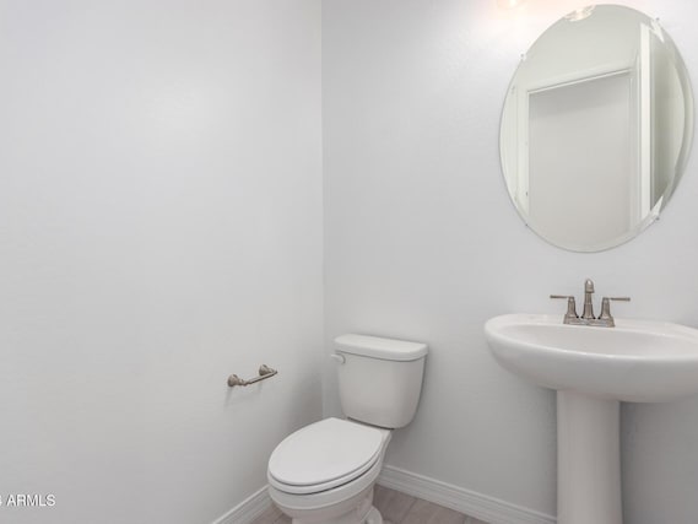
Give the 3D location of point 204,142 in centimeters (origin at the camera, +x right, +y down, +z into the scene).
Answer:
(-52, -43, 141)

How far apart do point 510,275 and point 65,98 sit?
1542 mm

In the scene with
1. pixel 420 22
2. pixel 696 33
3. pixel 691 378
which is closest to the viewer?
pixel 691 378

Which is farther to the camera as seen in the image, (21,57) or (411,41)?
(411,41)

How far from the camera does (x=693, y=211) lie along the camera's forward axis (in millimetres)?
1195

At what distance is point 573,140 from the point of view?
1.40 m

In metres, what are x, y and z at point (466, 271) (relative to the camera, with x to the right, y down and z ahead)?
(0.49, 0.04, 1.58)

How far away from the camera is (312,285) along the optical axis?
1.93 m

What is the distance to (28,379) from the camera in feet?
3.28

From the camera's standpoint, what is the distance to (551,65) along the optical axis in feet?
4.60

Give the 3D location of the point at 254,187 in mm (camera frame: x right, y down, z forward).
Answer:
(-393, -313, 1613)

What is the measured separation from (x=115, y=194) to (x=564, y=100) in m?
1.57

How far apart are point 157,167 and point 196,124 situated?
0.23 m

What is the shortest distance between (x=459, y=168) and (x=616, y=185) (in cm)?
56

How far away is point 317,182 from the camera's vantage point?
6.41ft

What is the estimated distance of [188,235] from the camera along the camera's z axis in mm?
1365

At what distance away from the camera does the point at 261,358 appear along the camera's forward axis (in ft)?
5.41

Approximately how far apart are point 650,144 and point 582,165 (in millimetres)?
206

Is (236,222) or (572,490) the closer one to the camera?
(572,490)

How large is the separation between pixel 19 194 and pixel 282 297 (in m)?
0.99

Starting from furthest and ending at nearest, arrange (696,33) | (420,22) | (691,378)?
1. (420,22)
2. (696,33)
3. (691,378)

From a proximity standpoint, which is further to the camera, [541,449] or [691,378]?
[541,449]

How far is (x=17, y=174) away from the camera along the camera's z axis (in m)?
0.98
